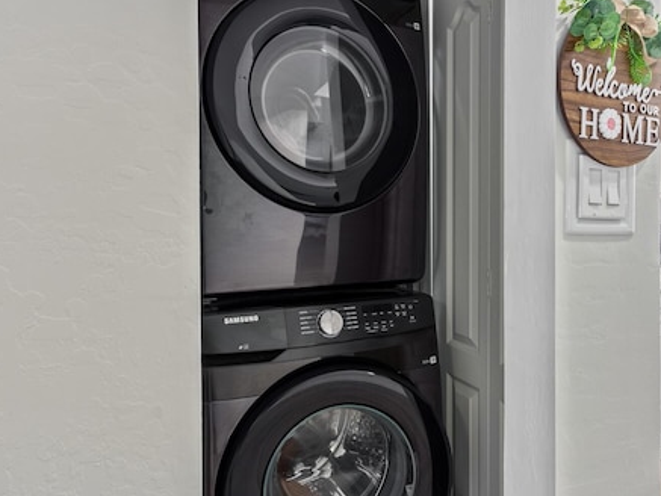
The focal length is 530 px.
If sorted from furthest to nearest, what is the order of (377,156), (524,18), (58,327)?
1. (377,156)
2. (524,18)
3. (58,327)

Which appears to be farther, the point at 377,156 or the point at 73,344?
the point at 377,156

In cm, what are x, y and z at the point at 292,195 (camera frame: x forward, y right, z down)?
(117, -8, -11)

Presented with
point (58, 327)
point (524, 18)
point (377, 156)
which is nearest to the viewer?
point (58, 327)

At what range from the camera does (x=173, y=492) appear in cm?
83

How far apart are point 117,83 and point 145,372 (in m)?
0.43

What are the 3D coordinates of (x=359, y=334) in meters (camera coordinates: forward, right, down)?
(1.19, 0.07, 0.20)

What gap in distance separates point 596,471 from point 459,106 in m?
0.90

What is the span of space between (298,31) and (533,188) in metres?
0.62

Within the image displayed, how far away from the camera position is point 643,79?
42.6 inches

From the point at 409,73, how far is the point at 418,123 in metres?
0.12

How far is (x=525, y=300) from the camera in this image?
107 centimetres

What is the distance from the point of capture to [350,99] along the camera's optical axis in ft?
4.13

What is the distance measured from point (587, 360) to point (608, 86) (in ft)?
1.85

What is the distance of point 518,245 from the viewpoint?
1.08 m

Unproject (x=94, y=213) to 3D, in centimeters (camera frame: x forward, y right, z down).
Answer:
(79, -34, -5)

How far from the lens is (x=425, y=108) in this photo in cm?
136

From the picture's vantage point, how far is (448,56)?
140 centimetres

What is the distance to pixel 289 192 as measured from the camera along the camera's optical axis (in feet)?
3.84

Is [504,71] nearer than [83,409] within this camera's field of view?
No

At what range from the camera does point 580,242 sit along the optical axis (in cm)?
107

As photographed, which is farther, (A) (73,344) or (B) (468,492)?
(B) (468,492)

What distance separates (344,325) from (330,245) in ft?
0.62
